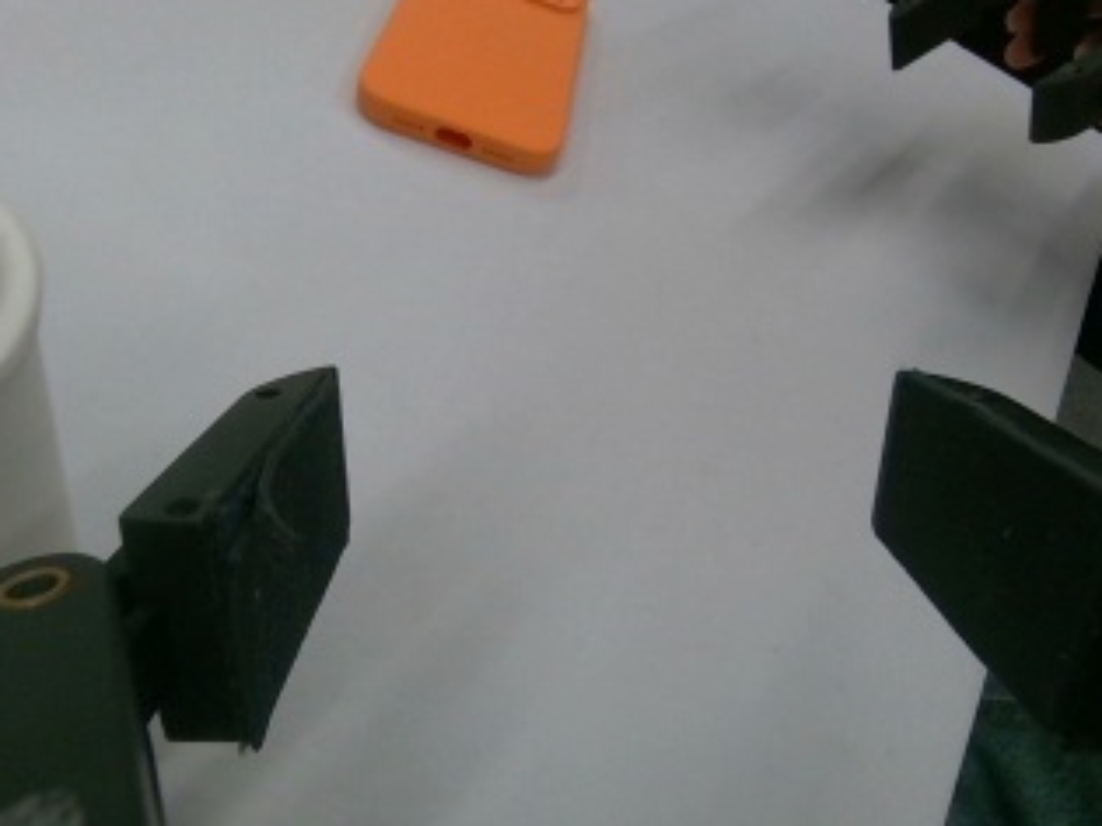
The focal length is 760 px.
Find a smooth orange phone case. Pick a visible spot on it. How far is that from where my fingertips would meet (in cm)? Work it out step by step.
Where the fingertips would meet: pixel (599, 456), depth ~ 11.4 cm
Smooth orange phone case: pixel (477, 54), depth ~ 29.0 cm
Forward = object depth - fingertip depth = 29.0 - 11.4 = 17.6 cm
Right of the fingertips ~ -3.2 cm
Down from the fingertips ~ -14.3 cm
Distance = sqrt(forward**2 + right**2 + down**2) = sqrt(17.6**2 + (-3.2)**2 + (-14.3)**2) = 22.9 cm
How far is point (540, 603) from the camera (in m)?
0.179
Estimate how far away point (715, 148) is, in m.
0.325
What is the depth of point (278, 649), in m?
0.077
